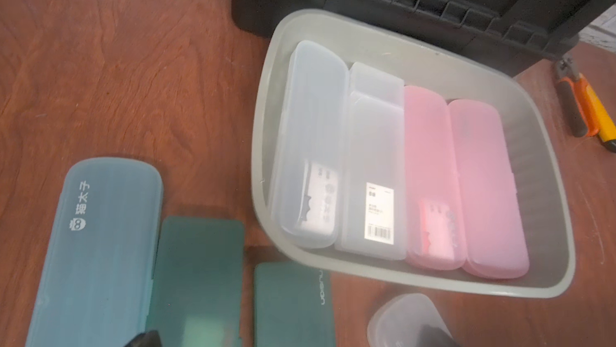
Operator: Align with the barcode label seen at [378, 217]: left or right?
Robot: right
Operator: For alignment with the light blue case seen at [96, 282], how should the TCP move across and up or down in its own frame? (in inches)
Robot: 5.9in left, then 2.8in down
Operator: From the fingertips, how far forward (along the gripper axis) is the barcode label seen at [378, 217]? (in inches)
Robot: 6.8in
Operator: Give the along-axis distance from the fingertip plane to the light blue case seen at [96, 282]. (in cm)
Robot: 9.5cm
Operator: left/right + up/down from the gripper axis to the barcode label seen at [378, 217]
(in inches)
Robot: 3.4in right, then 2.7in down
